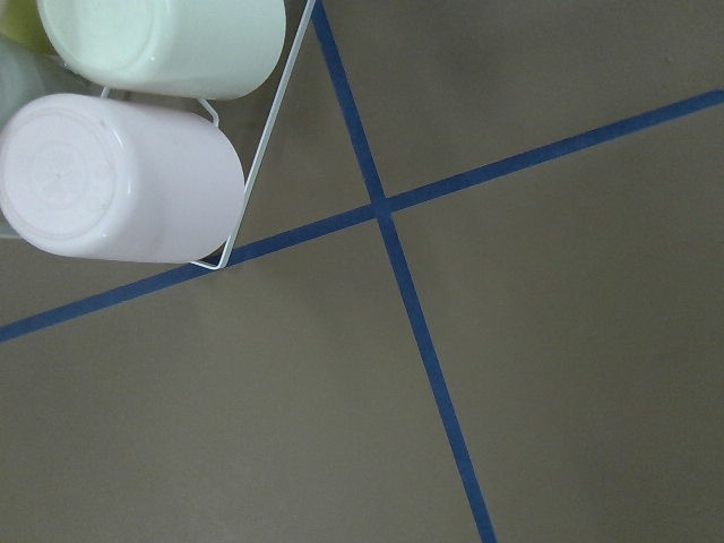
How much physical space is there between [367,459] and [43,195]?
9.97 inches

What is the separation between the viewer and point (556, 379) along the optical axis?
0.348 meters

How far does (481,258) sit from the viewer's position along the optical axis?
0.344 m

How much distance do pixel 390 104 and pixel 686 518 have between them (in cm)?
34.0

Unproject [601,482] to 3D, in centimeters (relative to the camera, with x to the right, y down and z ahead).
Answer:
(16.0, 13.9, 35.2)

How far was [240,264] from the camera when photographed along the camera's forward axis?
1.132 ft

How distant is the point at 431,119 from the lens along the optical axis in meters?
0.340

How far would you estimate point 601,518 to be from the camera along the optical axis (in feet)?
1.159

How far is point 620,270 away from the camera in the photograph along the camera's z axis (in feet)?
1.130

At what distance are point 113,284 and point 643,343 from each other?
1.151 ft

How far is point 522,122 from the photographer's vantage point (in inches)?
13.36

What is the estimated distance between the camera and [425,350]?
0.348 m

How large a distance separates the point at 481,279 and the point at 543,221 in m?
0.055

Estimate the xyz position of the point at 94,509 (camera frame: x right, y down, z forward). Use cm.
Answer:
(-18.1, 15.9, 35.4)

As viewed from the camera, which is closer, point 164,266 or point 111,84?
point 111,84

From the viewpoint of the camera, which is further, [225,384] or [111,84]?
[225,384]

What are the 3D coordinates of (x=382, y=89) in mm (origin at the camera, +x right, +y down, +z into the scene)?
(13, -119, 339)

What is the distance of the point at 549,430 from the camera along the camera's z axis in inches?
13.79

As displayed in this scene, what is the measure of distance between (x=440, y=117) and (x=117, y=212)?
0.222m

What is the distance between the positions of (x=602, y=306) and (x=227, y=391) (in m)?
0.253
